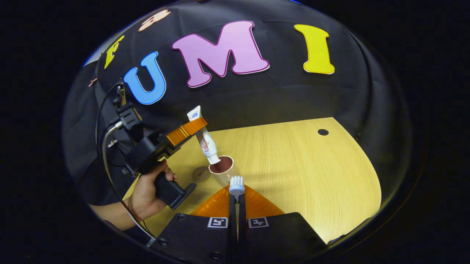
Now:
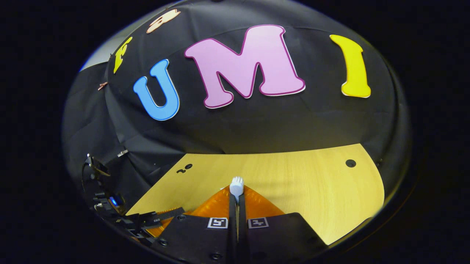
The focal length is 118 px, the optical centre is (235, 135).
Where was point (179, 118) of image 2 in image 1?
[165, 99]
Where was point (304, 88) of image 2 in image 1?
[268, 66]
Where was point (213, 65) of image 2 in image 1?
[195, 53]
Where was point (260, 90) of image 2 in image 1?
[232, 70]
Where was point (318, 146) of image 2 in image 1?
[289, 117]
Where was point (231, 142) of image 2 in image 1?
[211, 117]
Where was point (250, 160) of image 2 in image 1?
[229, 133]
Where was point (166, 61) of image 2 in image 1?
[156, 53]
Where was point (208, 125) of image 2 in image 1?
[190, 103]
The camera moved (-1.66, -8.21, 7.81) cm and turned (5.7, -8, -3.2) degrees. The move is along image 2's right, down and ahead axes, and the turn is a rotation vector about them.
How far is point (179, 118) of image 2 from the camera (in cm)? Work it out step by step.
Match in image 1: (165, 99)
Lens distortion: too large to triangulate
Depth ~ 50.5 cm
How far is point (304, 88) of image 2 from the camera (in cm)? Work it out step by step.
Match in image 1: (268, 66)
Lens distortion: too large to triangulate
Depth ~ 28.6 cm
